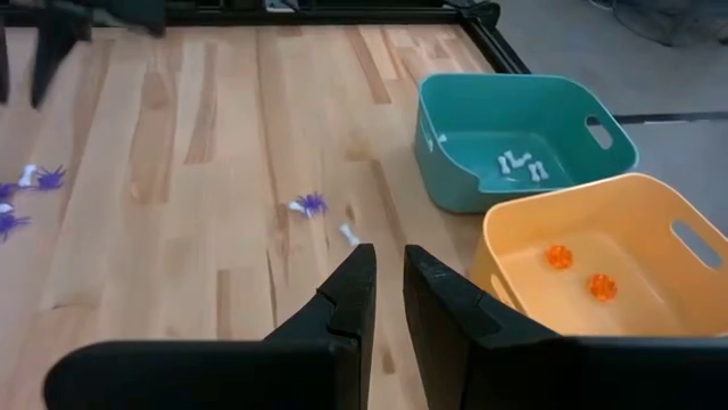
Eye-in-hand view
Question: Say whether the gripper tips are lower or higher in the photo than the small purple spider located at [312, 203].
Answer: Lower

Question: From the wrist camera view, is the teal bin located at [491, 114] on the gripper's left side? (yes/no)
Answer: No

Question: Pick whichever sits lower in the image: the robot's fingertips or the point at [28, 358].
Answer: The point at [28, 358]

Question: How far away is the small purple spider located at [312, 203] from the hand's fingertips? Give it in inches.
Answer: 11 inches

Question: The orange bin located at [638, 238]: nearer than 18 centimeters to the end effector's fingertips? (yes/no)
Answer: No

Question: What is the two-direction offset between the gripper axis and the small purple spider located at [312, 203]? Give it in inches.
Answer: Left 2 inches / down 3 inches

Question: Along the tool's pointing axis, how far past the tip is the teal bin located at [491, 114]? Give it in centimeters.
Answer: 36 centimeters

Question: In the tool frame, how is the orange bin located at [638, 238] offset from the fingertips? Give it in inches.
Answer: Right 10 inches / down 4 inches / forward 9 inches

